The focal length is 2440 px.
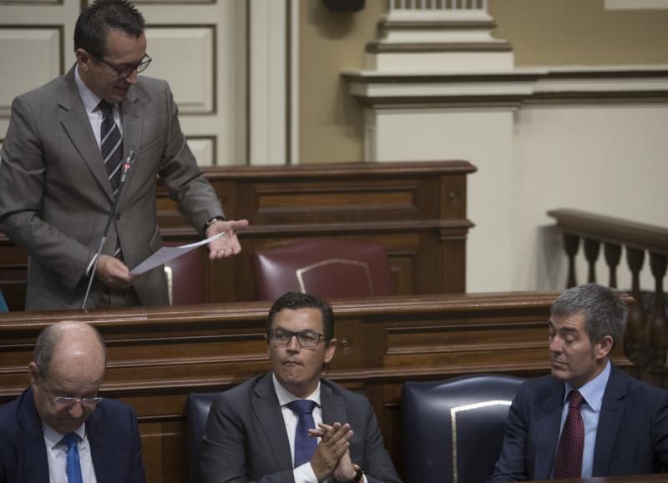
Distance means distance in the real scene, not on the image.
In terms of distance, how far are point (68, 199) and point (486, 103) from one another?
5.36 m

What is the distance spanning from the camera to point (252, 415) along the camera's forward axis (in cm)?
595

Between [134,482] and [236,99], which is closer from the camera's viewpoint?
[134,482]

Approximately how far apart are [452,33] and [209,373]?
5416 millimetres

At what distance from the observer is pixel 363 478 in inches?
229

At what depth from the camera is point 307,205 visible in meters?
9.39

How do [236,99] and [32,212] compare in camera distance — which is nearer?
[32,212]

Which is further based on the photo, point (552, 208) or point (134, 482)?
point (552, 208)

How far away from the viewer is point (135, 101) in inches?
255

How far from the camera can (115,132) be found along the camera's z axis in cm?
639

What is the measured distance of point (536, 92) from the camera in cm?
1183

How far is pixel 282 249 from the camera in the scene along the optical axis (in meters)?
8.59

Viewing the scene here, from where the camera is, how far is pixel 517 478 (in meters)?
6.19

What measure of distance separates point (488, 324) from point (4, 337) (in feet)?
4.77

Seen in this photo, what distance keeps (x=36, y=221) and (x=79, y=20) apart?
1.76 ft

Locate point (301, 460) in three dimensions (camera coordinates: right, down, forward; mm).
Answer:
(-79, 536, 5949)

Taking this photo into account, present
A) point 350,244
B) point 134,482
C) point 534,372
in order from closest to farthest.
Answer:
point 134,482
point 534,372
point 350,244

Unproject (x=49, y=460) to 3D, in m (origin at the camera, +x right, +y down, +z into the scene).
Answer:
(-0.63, 0.49, 5.43)

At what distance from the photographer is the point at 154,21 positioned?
11.1 metres

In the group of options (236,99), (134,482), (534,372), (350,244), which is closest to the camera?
(134,482)

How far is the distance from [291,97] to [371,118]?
15.6 inches

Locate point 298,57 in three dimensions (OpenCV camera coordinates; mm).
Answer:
(-167, -862, 11437)

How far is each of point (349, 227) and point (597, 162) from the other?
304 centimetres
